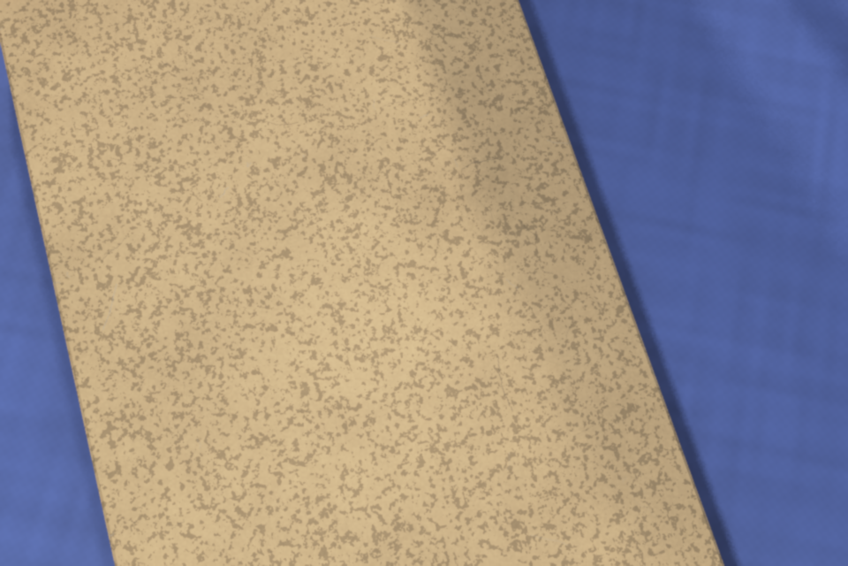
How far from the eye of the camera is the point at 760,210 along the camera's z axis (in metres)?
0.289

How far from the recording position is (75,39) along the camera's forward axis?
0.884 ft

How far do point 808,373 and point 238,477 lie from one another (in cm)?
14.6

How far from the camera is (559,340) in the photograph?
0.253 metres

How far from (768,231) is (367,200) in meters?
0.109

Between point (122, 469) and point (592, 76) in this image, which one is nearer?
point (122, 469)

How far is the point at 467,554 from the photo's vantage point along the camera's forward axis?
23.9 centimetres

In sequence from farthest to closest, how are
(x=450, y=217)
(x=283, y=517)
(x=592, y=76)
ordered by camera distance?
1. (x=592, y=76)
2. (x=450, y=217)
3. (x=283, y=517)

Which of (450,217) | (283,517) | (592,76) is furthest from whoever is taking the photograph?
(592,76)

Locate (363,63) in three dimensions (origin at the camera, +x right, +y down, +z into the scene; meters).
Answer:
(-0.015, -0.055, 0.271)

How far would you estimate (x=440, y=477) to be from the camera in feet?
0.798

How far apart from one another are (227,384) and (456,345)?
54 millimetres

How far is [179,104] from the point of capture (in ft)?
0.872

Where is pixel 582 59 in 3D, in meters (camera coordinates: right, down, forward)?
(0.044, -0.062, 0.299)

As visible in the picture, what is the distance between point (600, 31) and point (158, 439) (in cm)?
16.3

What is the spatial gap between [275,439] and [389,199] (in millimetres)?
63

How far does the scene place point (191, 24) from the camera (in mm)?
272

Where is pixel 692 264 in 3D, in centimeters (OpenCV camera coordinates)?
(7.1, -0.5, 28.4)

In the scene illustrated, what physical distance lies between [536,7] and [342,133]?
0.076 metres

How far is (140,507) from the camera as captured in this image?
0.239m

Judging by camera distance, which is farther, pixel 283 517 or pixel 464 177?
pixel 464 177

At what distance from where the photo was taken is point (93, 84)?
266mm
